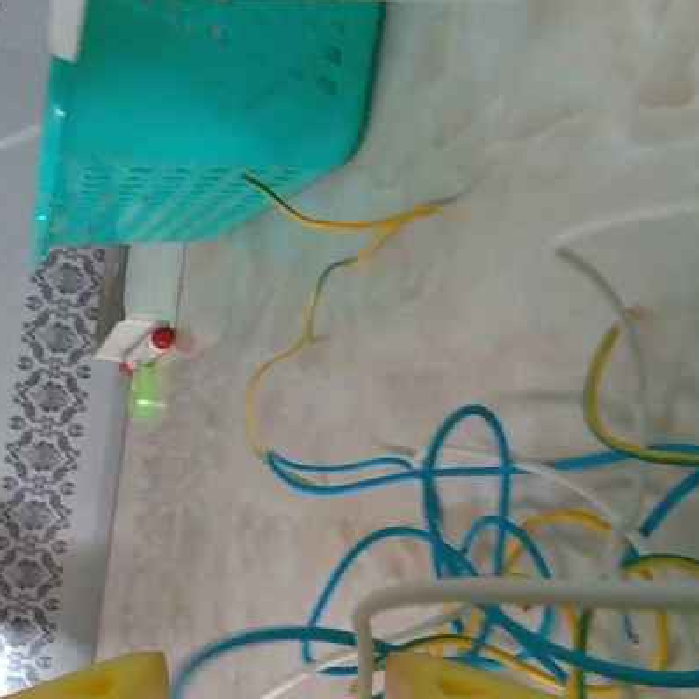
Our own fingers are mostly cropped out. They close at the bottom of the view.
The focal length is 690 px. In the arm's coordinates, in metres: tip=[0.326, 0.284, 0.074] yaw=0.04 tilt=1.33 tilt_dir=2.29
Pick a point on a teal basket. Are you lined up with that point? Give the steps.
Teal basket: pixel (187, 93)
Spot straight below the gripper: (583, 689)
Error right in the picture: about -0.052 m
Error up in the picture: about 0.163 m
Picture right, in the arm's axes = (cos(yaw), sin(yaw)) = (cos(0.04), sin(0.04)) = (0.999, 0.040)
Picture up, in the arm's axes = (-sin(yaw), cos(yaw)) = (-0.040, 0.999)
Move = error right * picture right + error up * picture up = -0.052 * (0.999, 0.040) + 0.163 * (-0.040, 0.999) = (-0.058, 0.161) m
New position = tip + move = (0.326, 0.284) + (-0.058, 0.161) = (0.268, 0.445) m
Distance to move = sqrt((-0.058)^2 + 0.161^2) = 0.171 m
Lined up (within 0.02 m)? 0.171 >= 0.02, so no
